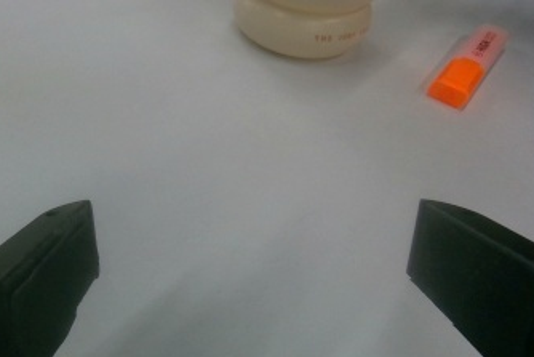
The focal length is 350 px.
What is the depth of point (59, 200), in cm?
15.9
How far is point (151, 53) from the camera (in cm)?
24.0
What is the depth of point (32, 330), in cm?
6.2
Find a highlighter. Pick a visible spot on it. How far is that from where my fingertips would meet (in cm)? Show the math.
Where the fingertips would meet: at (248, 215), depth ≈ 11.4 cm
Highlighter: at (453, 87), depth ≈ 22.2 cm
Forward = object depth − fingertip depth = 22.2 − 11.4 = 10.8 cm
Right of the fingertips ≈ 14.1 cm
Down from the fingertips ≈ -7.5 cm
Distance = √(forward² + right² + down²) = √(10.8² + 14.1² + (-7.5)²) = 19.3 cm
